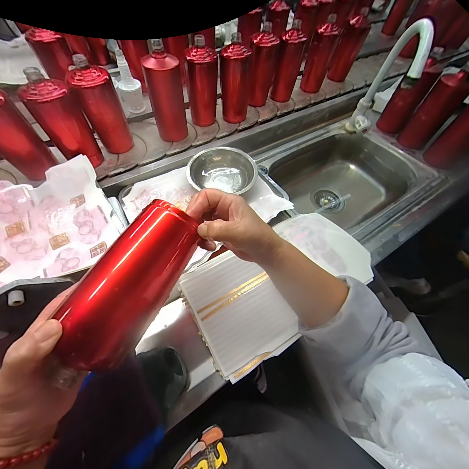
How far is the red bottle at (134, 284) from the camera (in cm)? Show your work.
Opposite edges: (186, 213), (66, 366)
True size ~ 20.2 cm
Apparent size = sqrt((186 - 66)**2 + (366 - 213)**2) = 194 px
Focal length ~ 210 px
Distance = focal length * true size / apparent size = 210 * 20.2 / 194 = 21.9 cm
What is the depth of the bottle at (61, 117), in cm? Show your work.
Opposite edges: (24, 68), (96, 167)
True size ~ 26.7 cm
Apparent size = sqrt((96 - 24)**2 + (167 - 68)**2) = 122 px
Distance = focal length * true size / apparent size = 210 * 26.7 / 122 = 46.0 cm
